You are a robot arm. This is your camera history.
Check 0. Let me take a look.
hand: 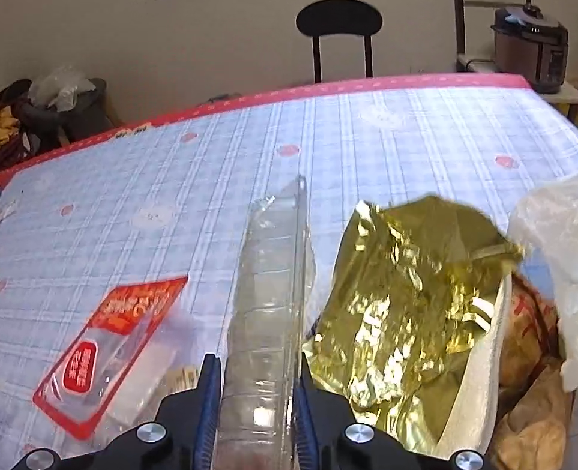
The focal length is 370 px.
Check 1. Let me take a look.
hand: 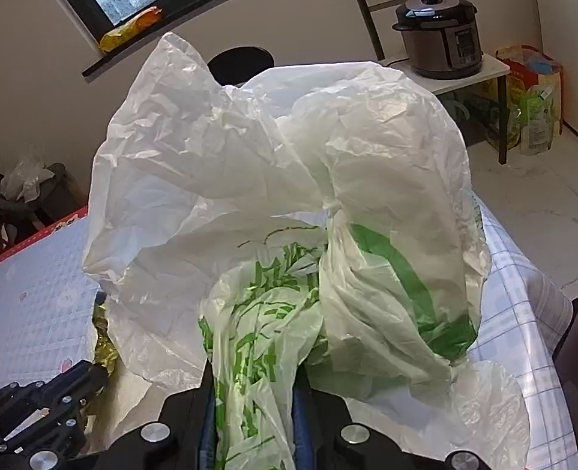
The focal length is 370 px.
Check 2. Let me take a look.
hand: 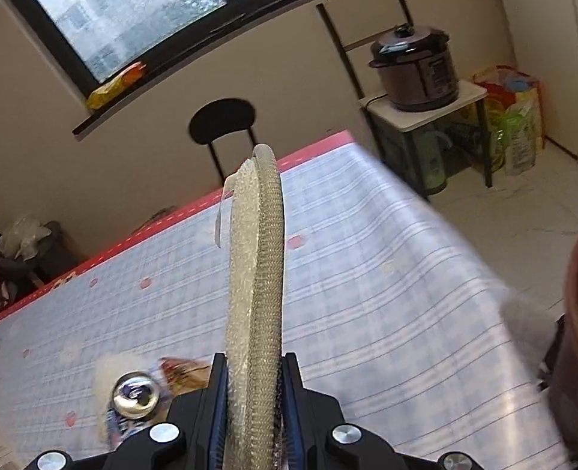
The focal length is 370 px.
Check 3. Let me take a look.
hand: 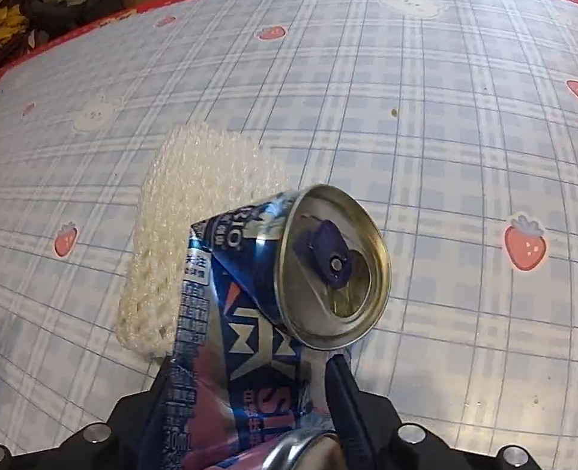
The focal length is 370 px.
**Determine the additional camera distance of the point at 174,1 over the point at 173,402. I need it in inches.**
13.0

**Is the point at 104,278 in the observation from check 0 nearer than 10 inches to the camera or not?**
no

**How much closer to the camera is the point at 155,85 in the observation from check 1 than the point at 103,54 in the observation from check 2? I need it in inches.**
43.5

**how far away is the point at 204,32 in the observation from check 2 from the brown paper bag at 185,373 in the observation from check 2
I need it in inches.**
52.9

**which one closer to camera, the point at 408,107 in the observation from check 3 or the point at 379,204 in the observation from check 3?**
point at 379,204 in the observation from check 3

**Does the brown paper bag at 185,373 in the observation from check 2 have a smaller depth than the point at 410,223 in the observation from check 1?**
no

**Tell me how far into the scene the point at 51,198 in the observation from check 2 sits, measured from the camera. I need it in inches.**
52.8

